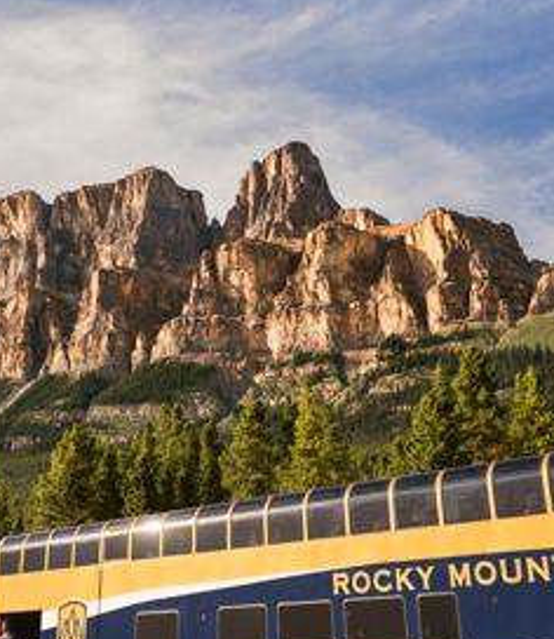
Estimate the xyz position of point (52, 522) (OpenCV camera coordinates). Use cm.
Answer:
(-1764, 1583, 7052)

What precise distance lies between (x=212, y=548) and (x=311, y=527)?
3.01 m

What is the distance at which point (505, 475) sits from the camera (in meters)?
20.2

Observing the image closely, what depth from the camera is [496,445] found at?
58160mm

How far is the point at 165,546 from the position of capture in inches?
977

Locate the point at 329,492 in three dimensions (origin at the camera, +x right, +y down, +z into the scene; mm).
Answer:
(1183, 4141, 22672)

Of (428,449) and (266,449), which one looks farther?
(266,449)

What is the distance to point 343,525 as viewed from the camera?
72.3 feet

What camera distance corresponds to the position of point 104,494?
237 feet

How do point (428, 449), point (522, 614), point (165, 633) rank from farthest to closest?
point (428, 449) → point (165, 633) → point (522, 614)

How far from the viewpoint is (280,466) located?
2896 inches

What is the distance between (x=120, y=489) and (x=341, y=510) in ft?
189

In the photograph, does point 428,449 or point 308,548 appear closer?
point 308,548

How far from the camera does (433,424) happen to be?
5783 cm

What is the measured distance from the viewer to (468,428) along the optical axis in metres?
57.7

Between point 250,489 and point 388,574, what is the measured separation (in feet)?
170

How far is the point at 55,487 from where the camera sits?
231 ft

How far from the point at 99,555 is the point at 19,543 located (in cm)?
380

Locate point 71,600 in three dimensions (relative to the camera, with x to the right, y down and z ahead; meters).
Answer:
(-5.96, 8.01, 26.23)

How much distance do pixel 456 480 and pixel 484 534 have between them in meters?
1.26

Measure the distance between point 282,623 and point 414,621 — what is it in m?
3.31

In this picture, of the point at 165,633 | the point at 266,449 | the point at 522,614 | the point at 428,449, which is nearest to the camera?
the point at 522,614
